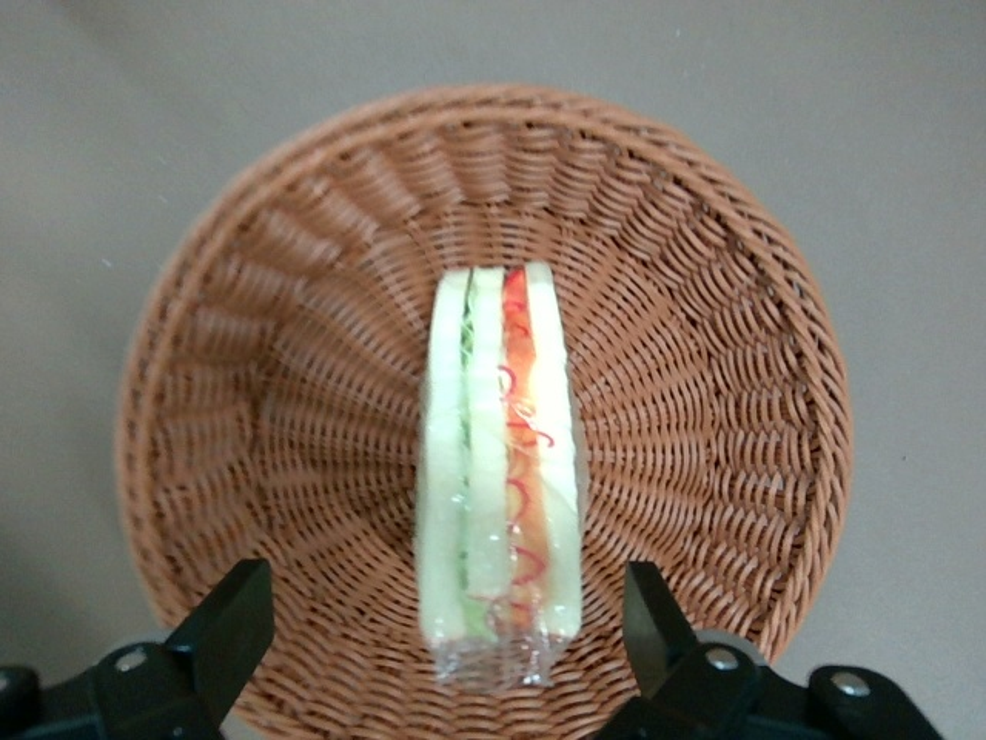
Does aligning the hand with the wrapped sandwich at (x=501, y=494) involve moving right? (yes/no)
Yes.
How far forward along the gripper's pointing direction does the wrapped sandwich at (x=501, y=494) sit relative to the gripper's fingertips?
About 2cm.
